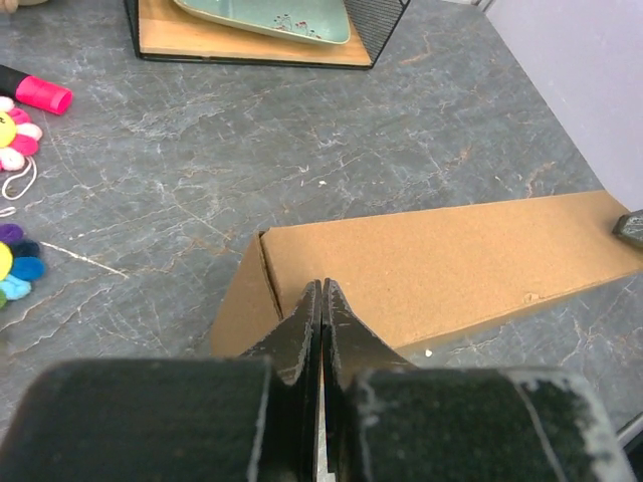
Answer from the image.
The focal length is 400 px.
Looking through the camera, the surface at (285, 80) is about 18.5 in away.
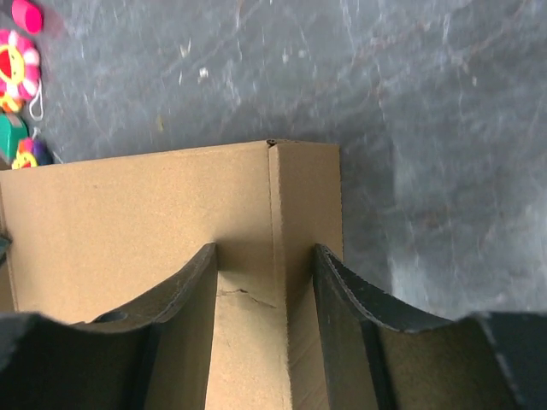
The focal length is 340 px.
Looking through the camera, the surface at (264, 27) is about 7.3 in away.
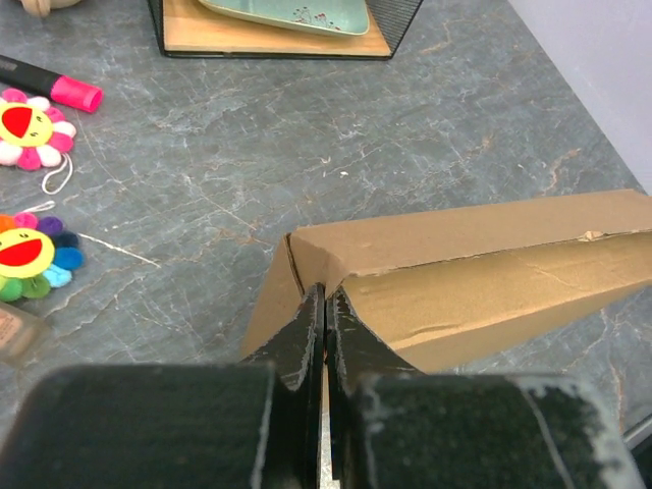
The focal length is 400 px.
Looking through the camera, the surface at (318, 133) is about 17.5 in away.
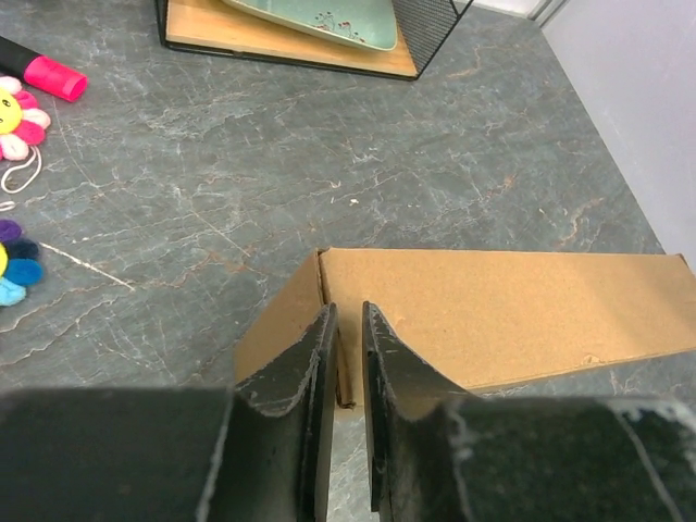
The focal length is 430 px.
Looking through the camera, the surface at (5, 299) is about 10.1 in away.
